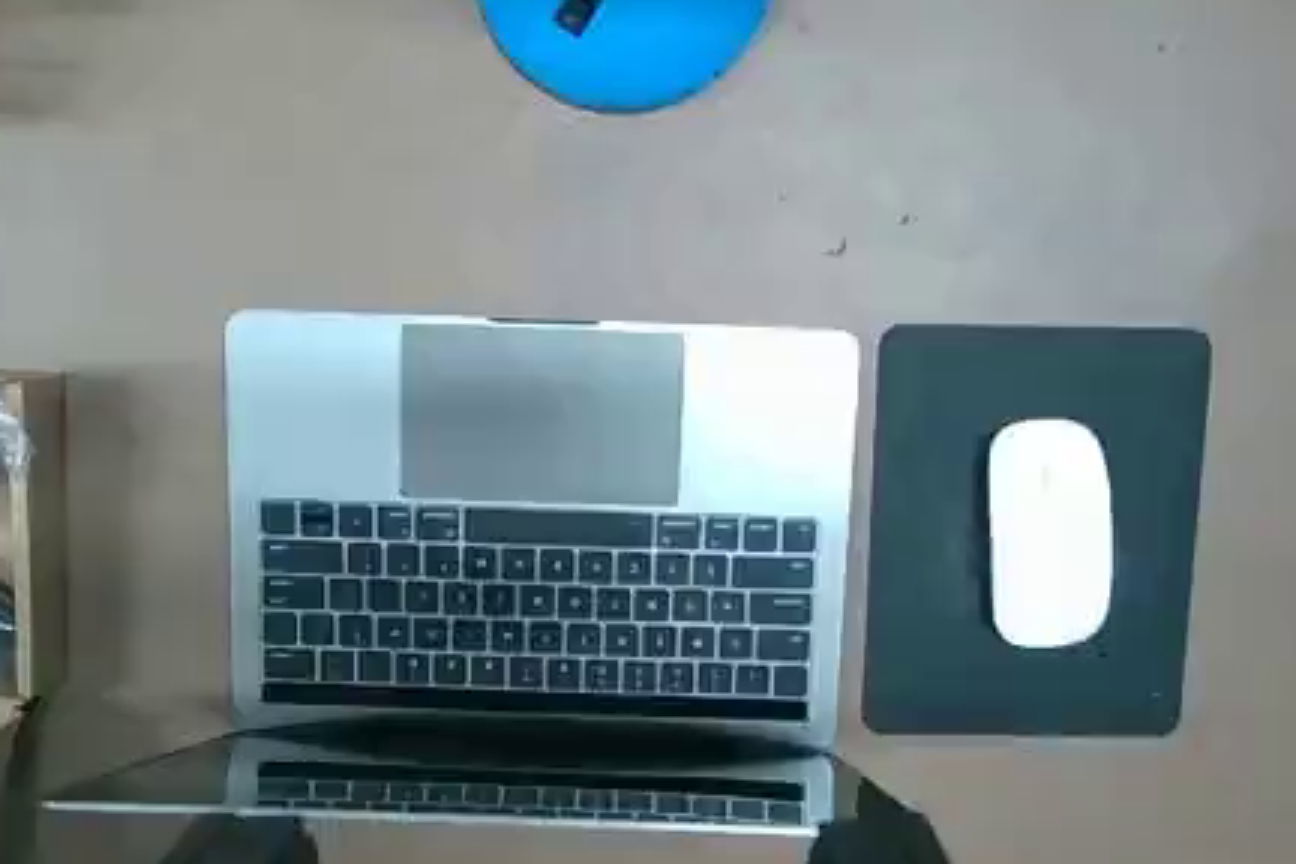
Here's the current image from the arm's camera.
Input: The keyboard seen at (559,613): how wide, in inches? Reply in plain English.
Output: I'd estimate 4.0 in.
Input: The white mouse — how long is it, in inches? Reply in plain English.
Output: Probably 4.4 in.
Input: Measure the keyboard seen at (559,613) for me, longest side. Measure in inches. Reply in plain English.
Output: Somewhere around 10.8 in.
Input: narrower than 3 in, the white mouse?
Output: yes
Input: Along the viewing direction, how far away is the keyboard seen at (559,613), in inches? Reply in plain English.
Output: The keyboard seen at (559,613) sits about 22.9 in away.
